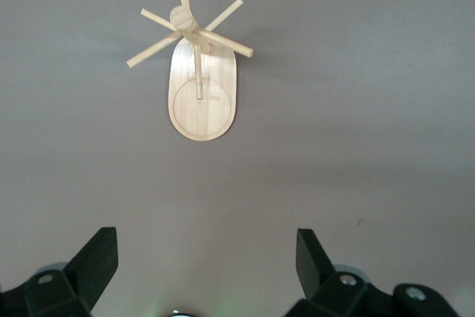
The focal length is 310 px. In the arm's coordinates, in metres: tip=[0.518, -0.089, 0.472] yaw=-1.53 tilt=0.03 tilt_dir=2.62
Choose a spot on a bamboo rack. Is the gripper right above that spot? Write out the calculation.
Bamboo rack: pixel (198, 69)
Going straight down, the gripper lands at: (225, 134)
Error right in the image ≈ -0.034 m
Error up in the image ≈ 0.120 m
Image right, in the arm's axes = (cos(yaw), sin(yaw)) = (cos(-1.53), sin(-1.53)) = (0.041, -0.999)
Image up, in the arm's axes = (-sin(yaw), cos(yaw)) = (0.999, 0.041)
Move = error right × image right + error up × image up = -0.034 × (0.041, -0.999) + 0.120 × (0.999, 0.041) = (0.118, 0.039) m
Goal = tip + move = (0.518, -0.089) + (0.118, 0.039) = (0.636, -0.050) m
Length of the move = √(0.118² + 0.039²) = 0.124 m
Lined up (within 0.02 m)? 0.124 ≥ 0.02, so no
